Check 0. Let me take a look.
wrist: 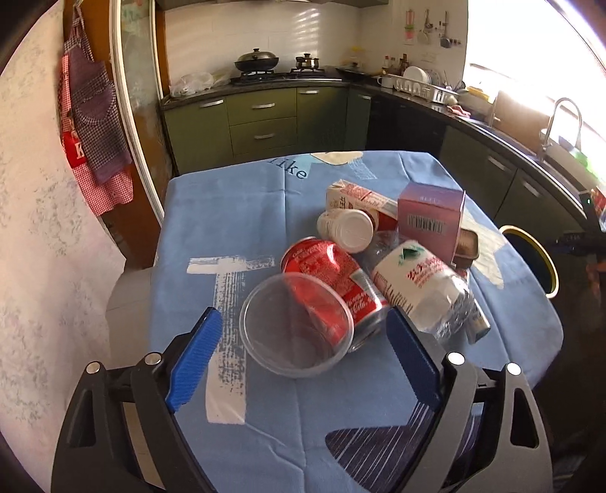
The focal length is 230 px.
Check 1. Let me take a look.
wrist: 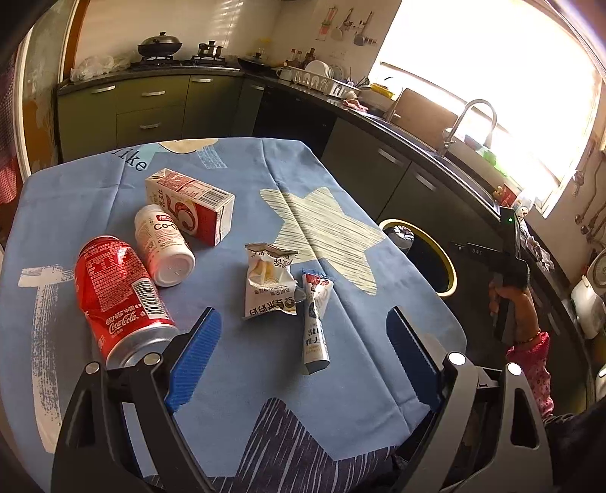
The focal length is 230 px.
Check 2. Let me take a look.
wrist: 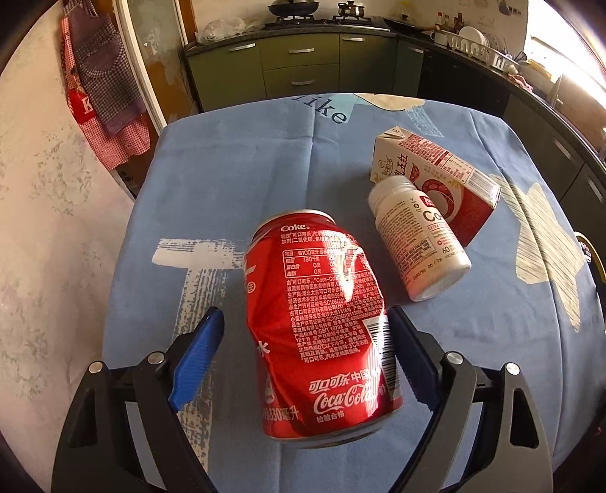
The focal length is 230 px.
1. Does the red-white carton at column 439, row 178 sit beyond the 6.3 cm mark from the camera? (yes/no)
Yes.
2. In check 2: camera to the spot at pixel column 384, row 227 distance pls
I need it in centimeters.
Measured from the camera, the spot at pixel column 384, row 227 is 15.0 cm away.
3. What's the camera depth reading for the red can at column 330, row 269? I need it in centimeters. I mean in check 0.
From the lens, the red can at column 330, row 269 is about 22.0 cm away.
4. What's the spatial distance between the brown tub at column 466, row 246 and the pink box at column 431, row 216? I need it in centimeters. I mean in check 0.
In the real scene, the brown tub at column 466, row 246 and the pink box at column 431, row 216 are separated by 9.7 cm, point to point.
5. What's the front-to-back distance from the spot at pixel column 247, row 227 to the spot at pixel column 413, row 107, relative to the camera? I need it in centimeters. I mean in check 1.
The extra depth of the spot at pixel column 413, row 107 over the spot at pixel column 247, row 227 is 79.3 cm.
